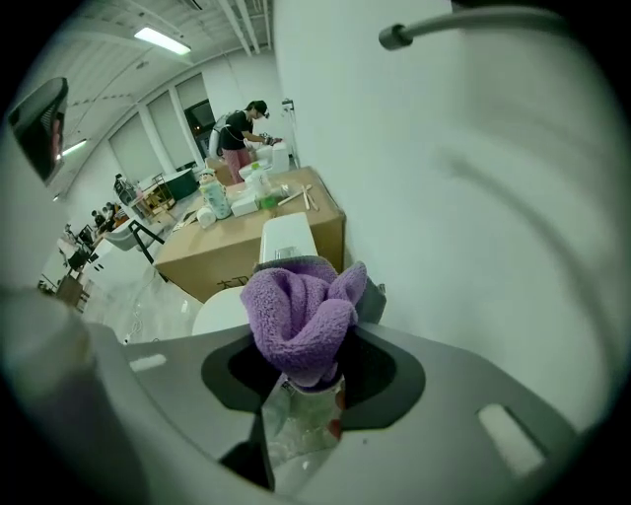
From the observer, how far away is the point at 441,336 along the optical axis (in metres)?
0.14

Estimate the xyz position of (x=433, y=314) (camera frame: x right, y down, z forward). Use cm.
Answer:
(16.1, 9.3, 15.9)

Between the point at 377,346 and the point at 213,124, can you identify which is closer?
the point at 377,346

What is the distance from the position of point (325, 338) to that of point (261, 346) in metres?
0.03

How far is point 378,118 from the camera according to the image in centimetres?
17.3

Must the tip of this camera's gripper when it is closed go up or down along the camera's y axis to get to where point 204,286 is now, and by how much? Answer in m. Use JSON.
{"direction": "down", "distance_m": 0.147}

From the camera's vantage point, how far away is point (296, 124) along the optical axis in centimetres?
120.0

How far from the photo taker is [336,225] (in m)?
0.51

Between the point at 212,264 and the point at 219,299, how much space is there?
18.8cm

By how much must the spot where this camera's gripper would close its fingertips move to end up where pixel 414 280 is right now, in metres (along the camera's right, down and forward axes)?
(0.156, 0.000, 0.088)

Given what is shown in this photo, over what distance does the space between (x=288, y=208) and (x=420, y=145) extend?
1.681 feet

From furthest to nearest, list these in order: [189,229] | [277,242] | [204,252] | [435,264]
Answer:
[189,229], [204,252], [277,242], [435,264]

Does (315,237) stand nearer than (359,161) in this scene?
No

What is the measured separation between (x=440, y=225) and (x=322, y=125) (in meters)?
0.53

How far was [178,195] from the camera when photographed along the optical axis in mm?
2779

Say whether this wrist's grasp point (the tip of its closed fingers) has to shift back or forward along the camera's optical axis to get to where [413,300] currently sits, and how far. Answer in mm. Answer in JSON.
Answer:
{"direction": "forward", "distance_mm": 97}

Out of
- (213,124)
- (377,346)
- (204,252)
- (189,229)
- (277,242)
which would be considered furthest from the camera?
(213,124)

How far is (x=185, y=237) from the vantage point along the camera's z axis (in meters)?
0.55

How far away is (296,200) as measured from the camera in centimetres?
61.8

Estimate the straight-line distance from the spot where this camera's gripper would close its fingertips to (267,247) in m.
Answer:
0.25

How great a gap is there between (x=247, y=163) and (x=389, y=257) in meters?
2.41

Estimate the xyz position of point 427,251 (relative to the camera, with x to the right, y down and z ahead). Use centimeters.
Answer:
(14.1, 0.7, 16.0)

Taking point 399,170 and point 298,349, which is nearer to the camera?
point 298,349

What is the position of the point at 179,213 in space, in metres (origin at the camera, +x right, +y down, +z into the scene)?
(-2.680, -0.634, 2.329)

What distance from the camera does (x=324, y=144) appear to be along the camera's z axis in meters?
0.49

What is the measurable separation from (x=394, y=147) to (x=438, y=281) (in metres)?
0.18

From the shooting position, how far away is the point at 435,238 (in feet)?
0.47
